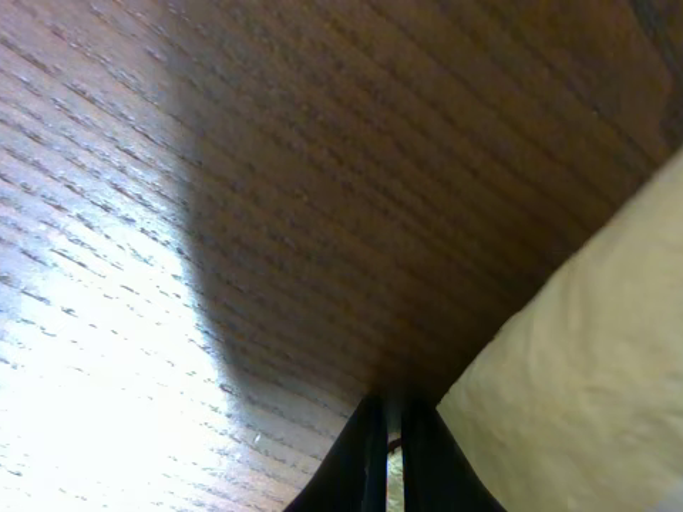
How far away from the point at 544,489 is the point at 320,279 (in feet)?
0.24

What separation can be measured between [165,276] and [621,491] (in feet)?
0.36

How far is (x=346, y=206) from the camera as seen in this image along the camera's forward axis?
3.04 inches

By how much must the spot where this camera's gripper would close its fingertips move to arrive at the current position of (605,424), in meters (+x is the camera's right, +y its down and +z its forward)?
(0.049, 0.003, 0.001)

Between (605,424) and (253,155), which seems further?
(605,424)

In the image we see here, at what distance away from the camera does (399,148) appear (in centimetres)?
7.4

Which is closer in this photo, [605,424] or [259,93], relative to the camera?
[259,93]

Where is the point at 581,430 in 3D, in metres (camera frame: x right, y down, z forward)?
(0.053, 0.038, 0.096)

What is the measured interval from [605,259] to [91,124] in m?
0.09

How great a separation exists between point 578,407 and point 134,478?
0.304 ft

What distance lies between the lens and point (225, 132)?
72mm

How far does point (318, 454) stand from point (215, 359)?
0.03m

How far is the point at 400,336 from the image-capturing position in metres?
0.09

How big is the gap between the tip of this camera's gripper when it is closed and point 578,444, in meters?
0.04

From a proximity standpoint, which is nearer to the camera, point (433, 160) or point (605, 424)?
point (433, 160)

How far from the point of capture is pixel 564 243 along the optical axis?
8.3cm

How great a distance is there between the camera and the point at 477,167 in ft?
0.25

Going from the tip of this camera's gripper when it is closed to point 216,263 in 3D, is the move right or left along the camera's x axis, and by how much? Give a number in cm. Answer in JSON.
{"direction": "left", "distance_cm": 3.0}

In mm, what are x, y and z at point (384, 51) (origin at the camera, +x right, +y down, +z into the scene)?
(7, -30, 68)

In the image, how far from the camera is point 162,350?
8.5 centimetres

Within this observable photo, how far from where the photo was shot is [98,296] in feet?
0.26

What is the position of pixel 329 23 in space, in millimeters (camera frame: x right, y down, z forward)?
(-2, -33, 67)

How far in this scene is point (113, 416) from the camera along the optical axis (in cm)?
9.0

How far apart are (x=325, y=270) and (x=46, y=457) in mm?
64
